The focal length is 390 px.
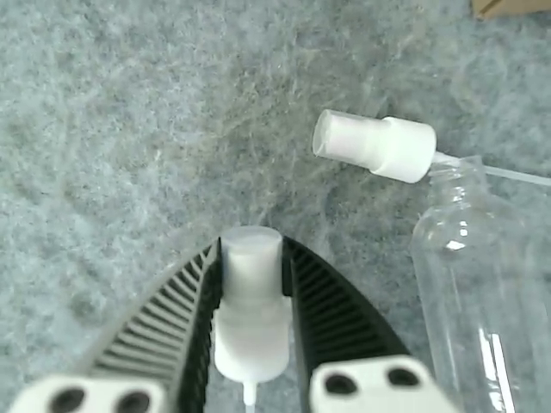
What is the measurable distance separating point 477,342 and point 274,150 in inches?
4.57

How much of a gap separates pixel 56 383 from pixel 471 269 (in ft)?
0.497

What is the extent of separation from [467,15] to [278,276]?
136mm

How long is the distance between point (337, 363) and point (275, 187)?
9.4cm

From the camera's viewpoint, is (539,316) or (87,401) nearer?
(87,401)

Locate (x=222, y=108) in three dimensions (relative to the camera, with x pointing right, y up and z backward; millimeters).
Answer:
(-22, 43, -168)

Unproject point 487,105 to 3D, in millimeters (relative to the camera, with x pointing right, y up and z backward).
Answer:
(90, 43, -164)

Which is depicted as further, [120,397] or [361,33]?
[361,33]

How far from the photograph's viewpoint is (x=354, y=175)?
0.540 ft

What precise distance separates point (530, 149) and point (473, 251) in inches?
1.95

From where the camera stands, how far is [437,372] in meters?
0.160

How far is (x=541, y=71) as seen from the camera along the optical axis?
6.44 inches

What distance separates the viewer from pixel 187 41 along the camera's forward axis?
16.9 cm

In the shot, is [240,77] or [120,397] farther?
[240,77]

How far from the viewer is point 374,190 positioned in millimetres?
164

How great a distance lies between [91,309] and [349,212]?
0.118m

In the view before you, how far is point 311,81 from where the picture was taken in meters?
0.167

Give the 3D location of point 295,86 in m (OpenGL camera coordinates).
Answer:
(0.009, 0.052, -0.167)

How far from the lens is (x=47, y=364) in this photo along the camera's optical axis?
16.8cm

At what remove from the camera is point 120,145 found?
0.169 metres

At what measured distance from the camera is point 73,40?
0.562ft
